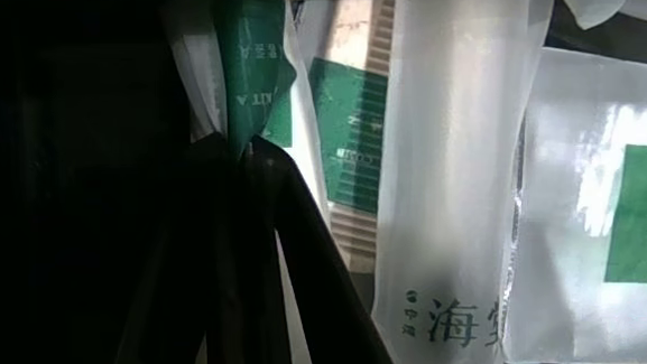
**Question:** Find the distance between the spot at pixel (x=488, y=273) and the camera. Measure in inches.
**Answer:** 6.1in

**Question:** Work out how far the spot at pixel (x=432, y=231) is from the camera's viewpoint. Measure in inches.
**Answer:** 6.0in

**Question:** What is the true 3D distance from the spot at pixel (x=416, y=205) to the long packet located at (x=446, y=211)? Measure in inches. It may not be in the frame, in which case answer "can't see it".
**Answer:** 0.2in

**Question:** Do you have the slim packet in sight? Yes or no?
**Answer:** Yes

